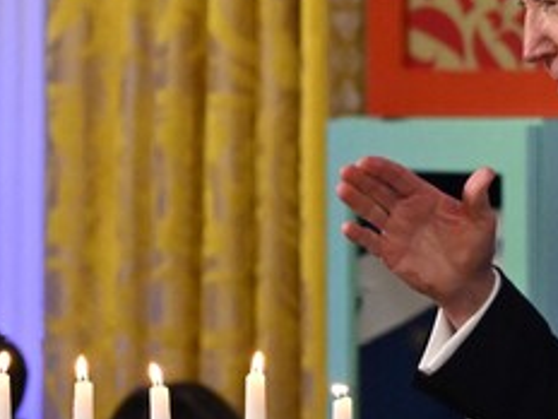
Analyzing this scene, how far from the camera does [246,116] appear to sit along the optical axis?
28.1 feet

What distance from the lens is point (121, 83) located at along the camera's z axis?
878 cm

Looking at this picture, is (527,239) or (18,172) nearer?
(527,239)

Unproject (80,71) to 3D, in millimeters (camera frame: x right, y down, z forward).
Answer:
(-302, -211, 8835)

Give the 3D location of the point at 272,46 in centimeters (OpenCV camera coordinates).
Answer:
(-1, -24, 847)

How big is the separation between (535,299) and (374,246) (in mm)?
2208

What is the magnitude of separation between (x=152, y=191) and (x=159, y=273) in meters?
0.13

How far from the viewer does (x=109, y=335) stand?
8.82 meters

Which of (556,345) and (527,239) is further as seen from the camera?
(527,239)

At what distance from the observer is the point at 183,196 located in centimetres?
868

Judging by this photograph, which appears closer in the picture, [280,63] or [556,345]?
[556,345]

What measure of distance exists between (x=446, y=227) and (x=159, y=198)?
3833 millimetres

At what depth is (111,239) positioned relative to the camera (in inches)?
349

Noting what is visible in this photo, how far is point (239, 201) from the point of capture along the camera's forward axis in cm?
856

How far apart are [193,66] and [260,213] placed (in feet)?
0.92

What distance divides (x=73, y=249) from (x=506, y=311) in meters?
3.99

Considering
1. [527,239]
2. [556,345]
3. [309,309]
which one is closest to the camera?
[556,345]

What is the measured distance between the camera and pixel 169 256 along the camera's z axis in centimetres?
867

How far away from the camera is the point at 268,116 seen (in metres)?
8.48

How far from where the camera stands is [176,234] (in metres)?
8.68

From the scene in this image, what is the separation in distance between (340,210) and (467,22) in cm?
41

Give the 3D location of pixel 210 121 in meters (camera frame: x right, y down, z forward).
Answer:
(-0.10, -0.13, 8.58)

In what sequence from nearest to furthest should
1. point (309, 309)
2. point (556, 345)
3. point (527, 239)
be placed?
1. point (556, 345)
2. point (527, 239)
3. point (309, 309)
